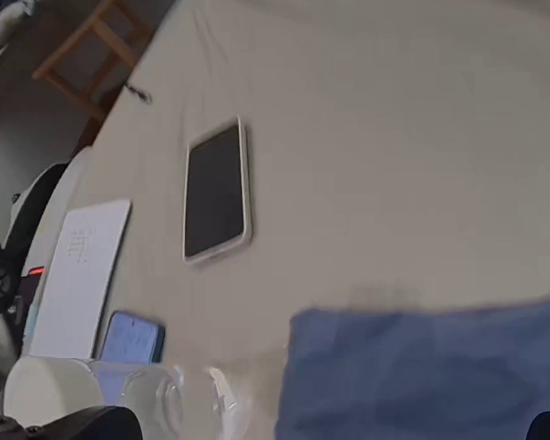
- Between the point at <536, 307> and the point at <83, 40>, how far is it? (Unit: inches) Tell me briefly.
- It's about 45.6 inches.
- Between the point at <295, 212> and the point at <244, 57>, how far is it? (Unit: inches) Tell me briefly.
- It's about 10.6 inches.
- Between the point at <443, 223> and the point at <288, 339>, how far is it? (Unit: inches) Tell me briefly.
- It's about 5.5 inches.
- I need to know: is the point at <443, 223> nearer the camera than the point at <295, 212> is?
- yes
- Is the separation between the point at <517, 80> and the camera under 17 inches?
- yes
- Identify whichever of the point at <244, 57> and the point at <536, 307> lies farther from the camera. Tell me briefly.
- The point at <244, 57> lies farther out.
